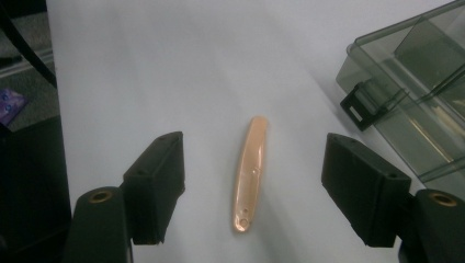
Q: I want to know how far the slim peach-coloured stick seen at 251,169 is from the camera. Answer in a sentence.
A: In this image, the depth of the slim peach-coloured stick seen at 251,169 is roughly 0.16 m.
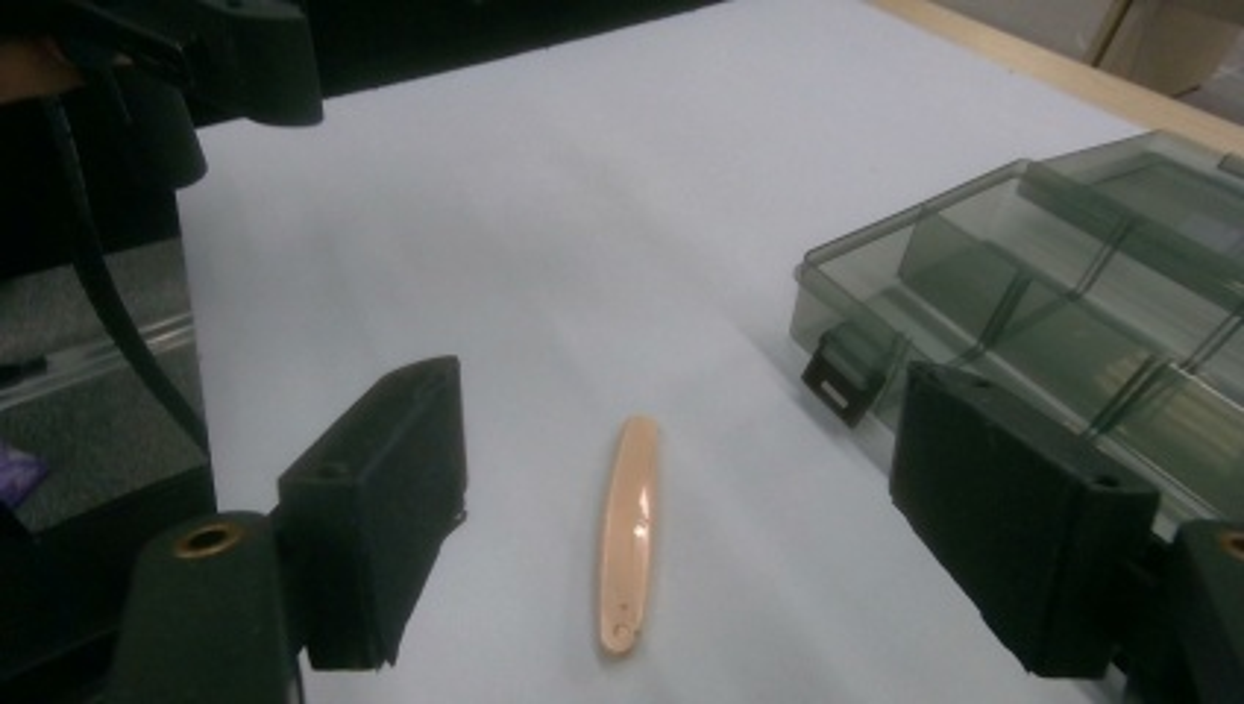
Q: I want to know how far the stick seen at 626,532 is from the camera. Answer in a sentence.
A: In this image, the depth of the stick seen at 626,532 is roughly 0.20 m.
